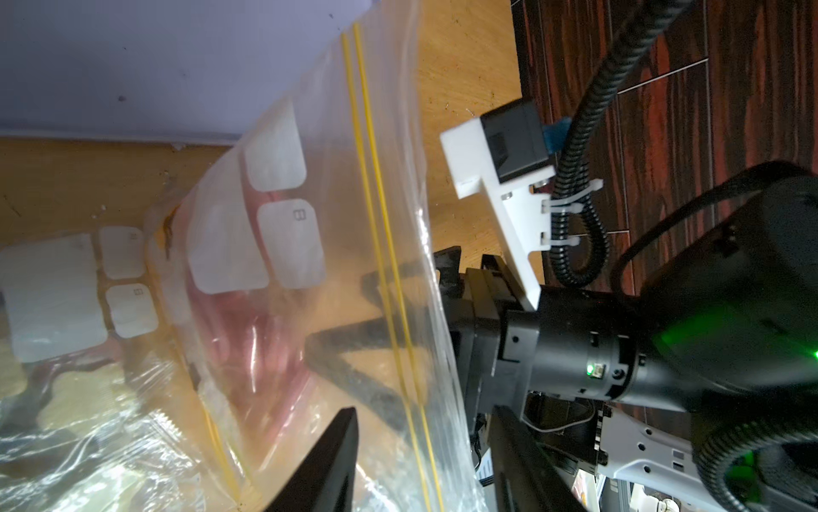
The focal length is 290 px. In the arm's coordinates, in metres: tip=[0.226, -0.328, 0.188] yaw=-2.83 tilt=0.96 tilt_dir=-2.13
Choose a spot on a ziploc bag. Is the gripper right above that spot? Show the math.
Ziploc bag: pixel (106, 443)
Where the gripper would land: (244, 346)
Gap right in the picture ≈ -0.069 m
Gap up in the picture ≈ -0.032 m
Picture right, in the arm's axes = (cos(yaw), sin(yaw)) = (cos(-2.83), sin(-2.83)) = (-0.952, -0.307)
Picture up, in the arm's axes = (-sin(yaw), cos(yaw)) = (0.307, -0.952)
Move = gap right · picture right + gap up · picture up = -0.069 · (-0.952, -0.307) + (-0.032) · (0.307, -0.952) = (0.056, 0.052) m
Target = tip + move = (0.226, -0.328) + (0.056, 0.052) = (0.282, -0.276) m
Length of the move = √(0.056² + 0.052²) = 0.076 m
Lined up (within 0.02 m)? 0.076 ≥ 0.02, so no
